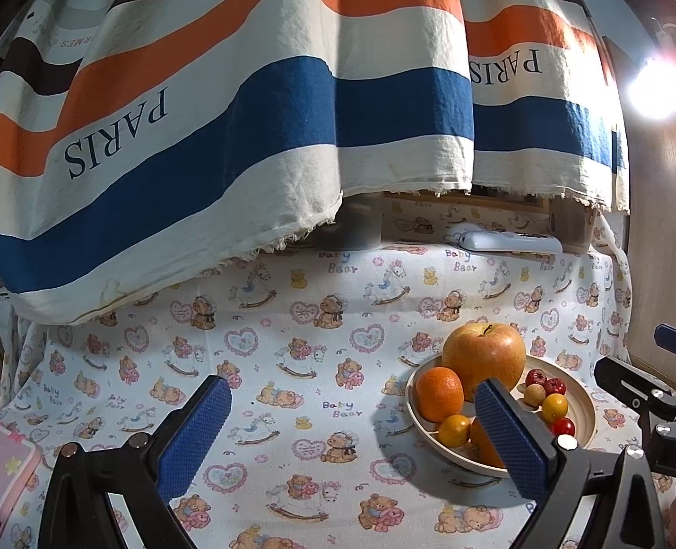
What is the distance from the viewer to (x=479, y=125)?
0.300 m

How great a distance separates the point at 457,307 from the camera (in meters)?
0.297

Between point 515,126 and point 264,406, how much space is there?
416 millimetres

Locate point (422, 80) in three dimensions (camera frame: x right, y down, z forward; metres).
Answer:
(0.067, -0.162, 0.194)

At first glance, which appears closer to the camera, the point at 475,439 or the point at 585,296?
the point at 475,439

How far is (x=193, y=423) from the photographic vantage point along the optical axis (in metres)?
0.070

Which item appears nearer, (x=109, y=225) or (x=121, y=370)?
(x=109, y=225)

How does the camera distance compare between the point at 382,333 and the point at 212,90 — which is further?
the point at 382,333

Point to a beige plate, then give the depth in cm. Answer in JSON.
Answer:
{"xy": [583, 416], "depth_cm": 17.3}

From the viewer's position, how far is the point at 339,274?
272 millimetres

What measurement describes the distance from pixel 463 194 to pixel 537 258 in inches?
6.90

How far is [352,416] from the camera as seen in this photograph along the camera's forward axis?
24.8cm

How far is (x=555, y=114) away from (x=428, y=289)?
0.250 m

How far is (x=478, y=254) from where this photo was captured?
11.37 inches

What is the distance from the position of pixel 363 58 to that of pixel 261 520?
0.367 meters

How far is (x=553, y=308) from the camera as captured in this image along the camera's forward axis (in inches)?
12.48

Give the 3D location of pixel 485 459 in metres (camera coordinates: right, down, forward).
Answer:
(0.103, 0.129, 0.153)

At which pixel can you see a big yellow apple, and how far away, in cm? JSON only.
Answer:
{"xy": [484, 354], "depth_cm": 21.9}

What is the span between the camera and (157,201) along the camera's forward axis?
0.194 m
